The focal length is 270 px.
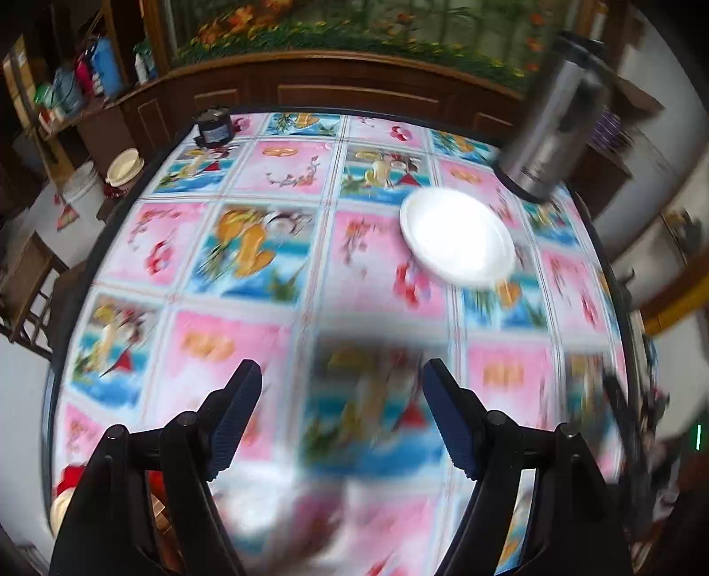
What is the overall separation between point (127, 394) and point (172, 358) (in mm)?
70

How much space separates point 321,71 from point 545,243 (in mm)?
1023

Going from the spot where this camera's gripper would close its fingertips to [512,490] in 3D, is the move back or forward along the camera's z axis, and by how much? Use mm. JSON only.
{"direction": "back", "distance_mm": 88}

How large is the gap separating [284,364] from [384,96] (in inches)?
44.52

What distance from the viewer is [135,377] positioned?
0.209m

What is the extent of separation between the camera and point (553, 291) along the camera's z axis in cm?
28.2

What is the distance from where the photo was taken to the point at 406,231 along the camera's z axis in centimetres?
24.7

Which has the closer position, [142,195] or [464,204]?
[464,204]

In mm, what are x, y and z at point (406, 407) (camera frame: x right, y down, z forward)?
(57, 101, 217)

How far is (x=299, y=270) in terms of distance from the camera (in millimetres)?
275

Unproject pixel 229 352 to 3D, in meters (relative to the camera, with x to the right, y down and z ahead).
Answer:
(-0.101, 0.057, 0.231)

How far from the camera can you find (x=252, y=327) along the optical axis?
0.244 metres

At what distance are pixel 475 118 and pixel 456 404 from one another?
1.298 meters

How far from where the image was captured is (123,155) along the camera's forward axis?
2.196 ft

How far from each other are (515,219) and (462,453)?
379 mm

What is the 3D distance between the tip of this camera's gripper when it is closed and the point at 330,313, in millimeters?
125

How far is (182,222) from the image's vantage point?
30.0 cm

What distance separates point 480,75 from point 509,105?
0.189 meters

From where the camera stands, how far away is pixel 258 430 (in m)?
0.202

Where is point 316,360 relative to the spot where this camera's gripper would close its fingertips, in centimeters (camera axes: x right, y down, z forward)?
(-2.1, 2.7, 10.3)

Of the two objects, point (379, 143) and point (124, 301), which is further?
point (379, 143)

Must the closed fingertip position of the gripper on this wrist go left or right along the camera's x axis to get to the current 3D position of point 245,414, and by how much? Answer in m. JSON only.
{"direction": "left", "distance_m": 0.036}

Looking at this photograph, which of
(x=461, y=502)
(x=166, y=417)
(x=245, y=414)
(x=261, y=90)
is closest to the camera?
(x=245, y=414)

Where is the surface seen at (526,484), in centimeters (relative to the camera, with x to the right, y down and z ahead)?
(18.8, 19.6, 17.5)

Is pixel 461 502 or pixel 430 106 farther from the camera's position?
pixel 430 106

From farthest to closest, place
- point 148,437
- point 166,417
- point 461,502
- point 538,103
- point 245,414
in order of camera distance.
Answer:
point 538,103, point 166,417, point 461,502, point 245,414, point 148,437

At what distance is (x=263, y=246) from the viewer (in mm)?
287
